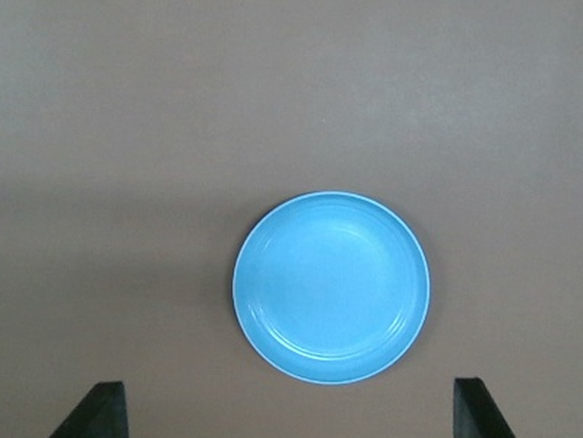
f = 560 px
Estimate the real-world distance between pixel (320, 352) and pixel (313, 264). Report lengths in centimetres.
9.3 centimetres

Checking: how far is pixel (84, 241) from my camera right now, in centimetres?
59.2 centimetres

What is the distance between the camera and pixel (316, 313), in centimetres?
58.4 centimetres

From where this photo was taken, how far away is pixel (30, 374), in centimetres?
61.4 centimetres

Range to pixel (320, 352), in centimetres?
58.7 centimetres

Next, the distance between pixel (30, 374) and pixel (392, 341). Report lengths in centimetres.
38.3 centimetres

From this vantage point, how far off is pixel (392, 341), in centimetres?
57.4 centimetres

